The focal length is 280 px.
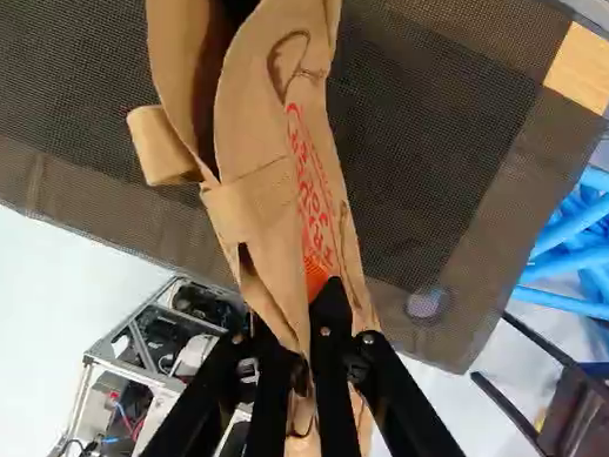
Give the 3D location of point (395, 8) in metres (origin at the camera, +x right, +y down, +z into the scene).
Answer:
(0.134, -0.324, 0.401)

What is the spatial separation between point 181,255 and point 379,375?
455mm

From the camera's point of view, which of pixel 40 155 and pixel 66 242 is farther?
pixel 66 242

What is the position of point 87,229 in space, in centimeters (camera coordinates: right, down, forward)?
(-37.7, 0.2, 47.8)

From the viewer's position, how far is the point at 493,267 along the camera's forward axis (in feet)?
1.651

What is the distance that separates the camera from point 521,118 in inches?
17.35

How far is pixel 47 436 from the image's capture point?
53.31 inches

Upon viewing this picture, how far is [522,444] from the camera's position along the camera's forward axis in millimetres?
1474

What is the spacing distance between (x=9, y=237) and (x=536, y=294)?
2.103 m

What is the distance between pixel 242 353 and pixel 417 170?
426 millimetres

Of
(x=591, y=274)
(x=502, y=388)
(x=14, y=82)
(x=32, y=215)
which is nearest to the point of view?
(x=14, y=82)

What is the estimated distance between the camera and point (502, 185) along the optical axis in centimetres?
46.7

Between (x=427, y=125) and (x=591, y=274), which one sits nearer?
(x=427, y=125)

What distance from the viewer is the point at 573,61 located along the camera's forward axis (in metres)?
0.422

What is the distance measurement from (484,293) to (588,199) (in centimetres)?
89.6

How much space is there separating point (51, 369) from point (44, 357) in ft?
0.217

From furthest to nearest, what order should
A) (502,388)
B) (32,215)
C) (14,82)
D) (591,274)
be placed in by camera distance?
(502,388) → (591,274) → (32,215) → (14,82)

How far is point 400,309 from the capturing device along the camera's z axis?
0.523 m

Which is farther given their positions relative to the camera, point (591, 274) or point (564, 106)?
point (591, 274)

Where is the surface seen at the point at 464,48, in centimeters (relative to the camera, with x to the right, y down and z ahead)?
(24.3, -27.3, 41.5)

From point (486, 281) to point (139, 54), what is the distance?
0.691 metres

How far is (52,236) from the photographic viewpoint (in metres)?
1.122

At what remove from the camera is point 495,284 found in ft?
1.679
